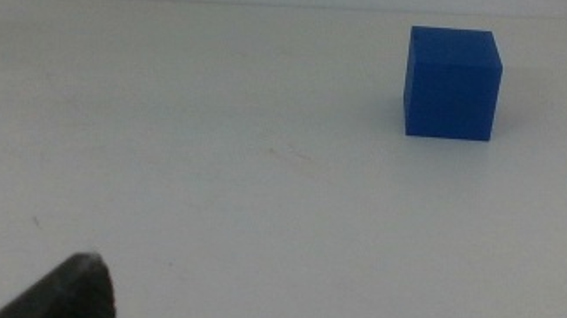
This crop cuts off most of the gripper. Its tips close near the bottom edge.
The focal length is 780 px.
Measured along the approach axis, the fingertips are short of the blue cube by 32.7 centimeters.
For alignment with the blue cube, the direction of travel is right.
